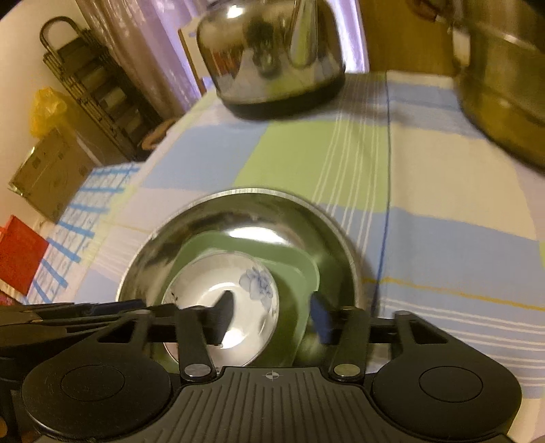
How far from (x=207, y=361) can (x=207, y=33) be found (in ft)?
1.339

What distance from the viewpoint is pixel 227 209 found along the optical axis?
23.4cm

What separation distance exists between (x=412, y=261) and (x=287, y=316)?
0.359 ft

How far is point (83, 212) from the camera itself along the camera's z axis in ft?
3.232

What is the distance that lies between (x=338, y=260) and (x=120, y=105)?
2.224 metres

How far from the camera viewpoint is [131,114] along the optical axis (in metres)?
1.734

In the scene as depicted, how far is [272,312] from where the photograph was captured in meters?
0.175

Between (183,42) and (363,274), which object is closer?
(363,274)

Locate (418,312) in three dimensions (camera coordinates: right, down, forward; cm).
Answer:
(10.9, 5.6, 16.1)

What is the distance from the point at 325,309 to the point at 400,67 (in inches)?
19.35

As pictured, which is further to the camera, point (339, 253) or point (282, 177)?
point (282, 177)

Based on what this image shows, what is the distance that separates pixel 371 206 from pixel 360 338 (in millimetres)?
177

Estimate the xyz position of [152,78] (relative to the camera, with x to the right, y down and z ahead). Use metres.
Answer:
(-0.906, -1.202, 1.511)

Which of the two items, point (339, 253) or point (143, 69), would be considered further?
point (143, 69)

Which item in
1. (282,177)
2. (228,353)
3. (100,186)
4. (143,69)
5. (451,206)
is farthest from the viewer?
(143,69)

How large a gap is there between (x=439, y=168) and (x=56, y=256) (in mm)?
1364

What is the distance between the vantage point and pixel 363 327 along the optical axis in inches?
3.17

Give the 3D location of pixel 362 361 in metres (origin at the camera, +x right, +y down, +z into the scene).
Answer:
(0.025, 0.034, 0.061)

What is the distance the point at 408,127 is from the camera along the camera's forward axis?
10.83 inches

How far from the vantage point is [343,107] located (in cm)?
33.6

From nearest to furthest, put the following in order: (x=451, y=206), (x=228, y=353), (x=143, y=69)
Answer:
(x=228, y=353)
(x=451, y=206)
(x=143, y=69)

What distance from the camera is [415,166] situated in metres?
0.237

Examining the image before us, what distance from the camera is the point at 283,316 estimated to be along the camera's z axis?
0.184 m
